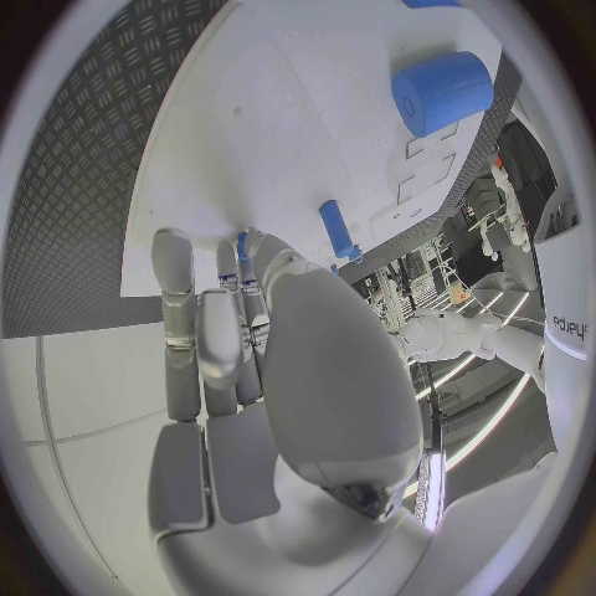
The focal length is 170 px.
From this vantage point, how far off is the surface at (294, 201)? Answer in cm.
The surface at (294, 201) sits 13 centimeters from the camera.
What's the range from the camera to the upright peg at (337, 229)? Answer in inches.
The range from the camera to the upright peg at (337, 229) is 5 inches.
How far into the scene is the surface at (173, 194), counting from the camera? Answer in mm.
Along the camera's viewing axis, the surface at (173, 194) is 72 millimeters out.
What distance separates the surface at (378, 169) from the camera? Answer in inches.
From where the picture was taken, the surface at (378, 169) is about 5 inches away.
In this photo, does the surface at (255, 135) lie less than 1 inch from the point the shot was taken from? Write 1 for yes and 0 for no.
0
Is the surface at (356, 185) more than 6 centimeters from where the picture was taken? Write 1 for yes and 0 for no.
1
